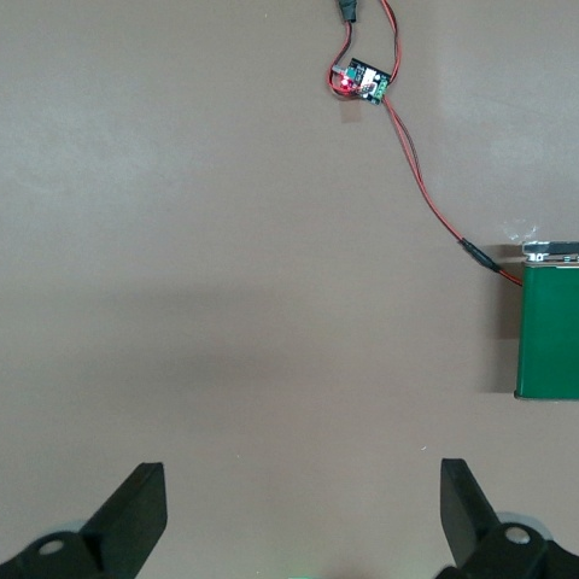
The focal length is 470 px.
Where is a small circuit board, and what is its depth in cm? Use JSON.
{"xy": [362, 79], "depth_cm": 52.5}
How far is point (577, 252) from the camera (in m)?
0.508
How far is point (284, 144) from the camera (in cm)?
55.4
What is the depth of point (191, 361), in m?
0.612
